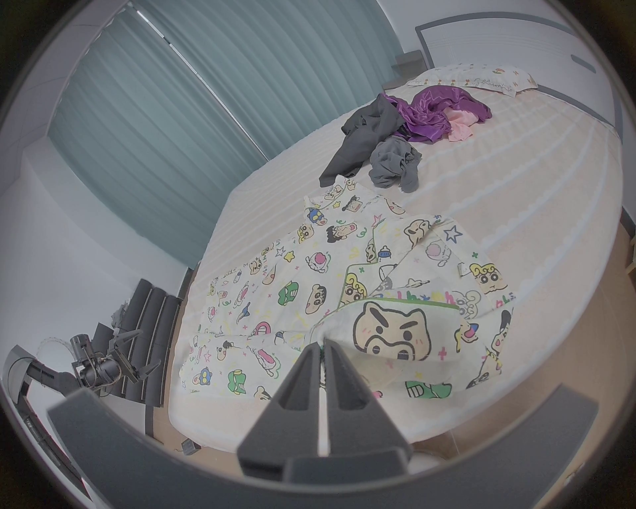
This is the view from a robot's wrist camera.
Operator: Compute the norm of the vector from the surface at [305, 307] to the surface at [281, 115].
A. 300.7 cm B. 153.8 cm C. 587.9 cm
Robot: B
Operator: Measure the surface at [284, 247] to the surface at [380, 287], straight line.
A. 23.7 cm B. 34.0 cm
Robot: A
Operator: From the camera, how far is the surface at [281, 115]?
A. 233.8 cm B. 56.3 cm C. 114.7 cm D. 27.6 cm
Robot: C
Operator: Guess how far the surface at [284, 247] is from the lens.
A. 83.8 cm B. 38.5 cm C. 182.2 cm
Robot: B
Operator: Depth estimate for the surface at [212, 326], please.
A. 35.2 cm B. 144.7 cm C. 71.4 cm
Robot: A
Operator: Depth reading at the surface at [380, 287]?
A. 13.9 cm B. 8.6 cm C. 22.4 cm
Robot: C
